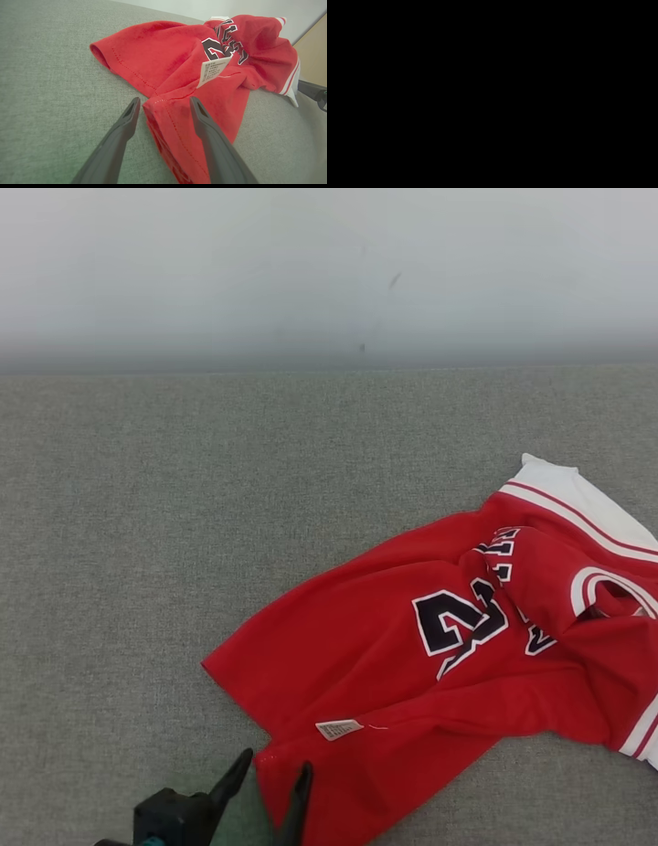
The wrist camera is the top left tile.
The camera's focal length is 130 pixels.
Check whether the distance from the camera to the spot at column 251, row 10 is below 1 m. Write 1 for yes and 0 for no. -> 1
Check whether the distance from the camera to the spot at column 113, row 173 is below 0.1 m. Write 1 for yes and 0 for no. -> 1
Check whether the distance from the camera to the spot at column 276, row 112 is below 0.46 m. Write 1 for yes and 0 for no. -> 1
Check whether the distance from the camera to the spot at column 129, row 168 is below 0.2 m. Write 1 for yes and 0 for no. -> 1
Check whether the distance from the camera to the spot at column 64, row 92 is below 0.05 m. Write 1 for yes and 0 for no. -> 0
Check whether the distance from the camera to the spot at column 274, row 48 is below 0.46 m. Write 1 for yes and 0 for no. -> 1
